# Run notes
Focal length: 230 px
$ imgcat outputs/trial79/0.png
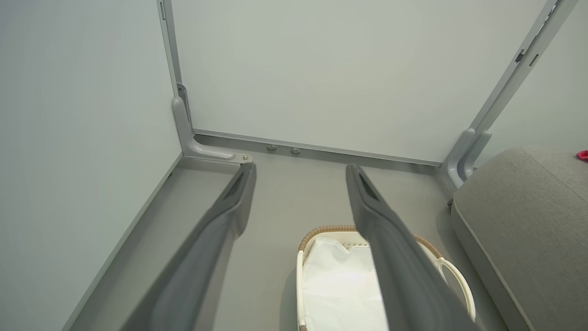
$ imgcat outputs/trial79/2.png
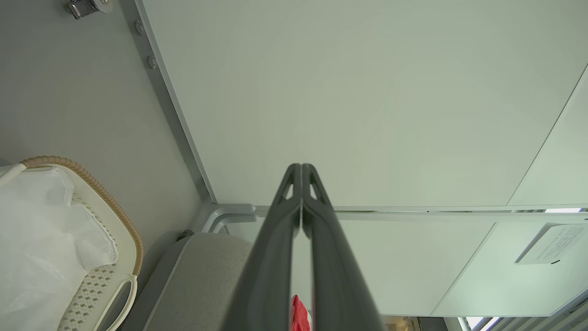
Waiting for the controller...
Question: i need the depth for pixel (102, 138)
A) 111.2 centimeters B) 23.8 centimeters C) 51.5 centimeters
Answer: C) 51.5 centimeters

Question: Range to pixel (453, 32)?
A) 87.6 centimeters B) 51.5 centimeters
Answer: B) 51.5 centimeters

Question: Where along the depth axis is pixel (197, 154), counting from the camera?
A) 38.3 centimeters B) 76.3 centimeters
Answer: B) 76.3 centimeters

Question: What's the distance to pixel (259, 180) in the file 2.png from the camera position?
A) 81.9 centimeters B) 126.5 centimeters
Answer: A) 81.9 centimeters

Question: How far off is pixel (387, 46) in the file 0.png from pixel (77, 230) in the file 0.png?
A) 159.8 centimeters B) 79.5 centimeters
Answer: B) 79.5 centimeters

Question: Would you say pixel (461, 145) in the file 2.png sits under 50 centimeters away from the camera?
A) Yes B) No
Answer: B) No

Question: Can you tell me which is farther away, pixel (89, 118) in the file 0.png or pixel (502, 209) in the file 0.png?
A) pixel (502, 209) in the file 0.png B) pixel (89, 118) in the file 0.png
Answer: A) pixel (502, 209) in the file 0.png

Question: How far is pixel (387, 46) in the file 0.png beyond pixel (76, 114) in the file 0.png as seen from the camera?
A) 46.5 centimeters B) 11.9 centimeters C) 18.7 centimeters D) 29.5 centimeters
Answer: D) 29.5 centimeters

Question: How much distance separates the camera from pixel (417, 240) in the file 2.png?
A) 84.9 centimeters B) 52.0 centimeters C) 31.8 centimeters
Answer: A) 84.9 centimeters

